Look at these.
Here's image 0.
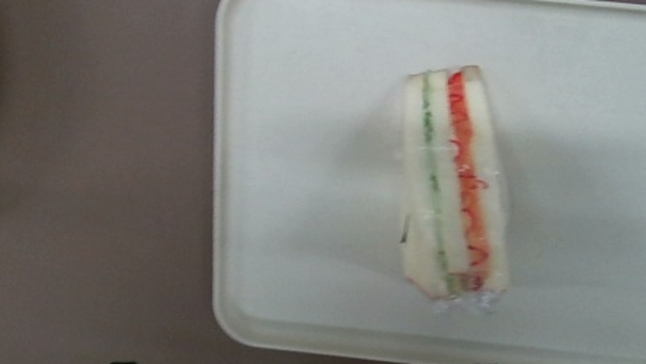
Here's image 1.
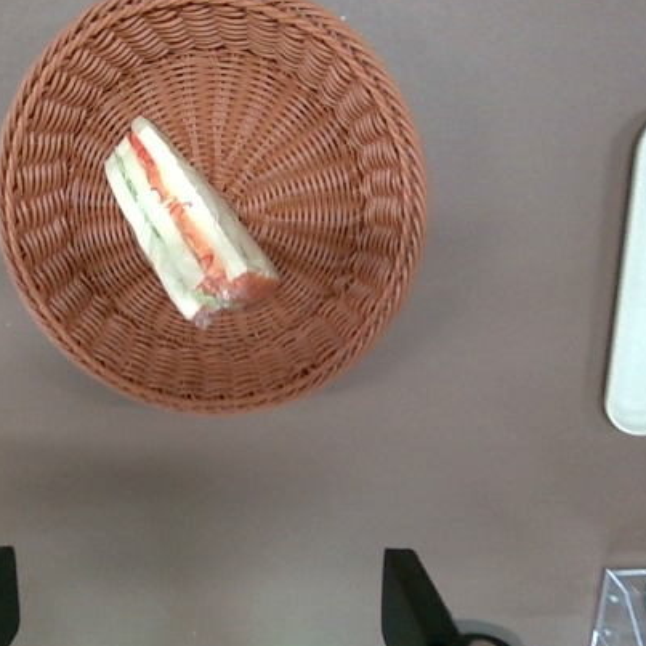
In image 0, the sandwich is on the right.
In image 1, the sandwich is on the left.
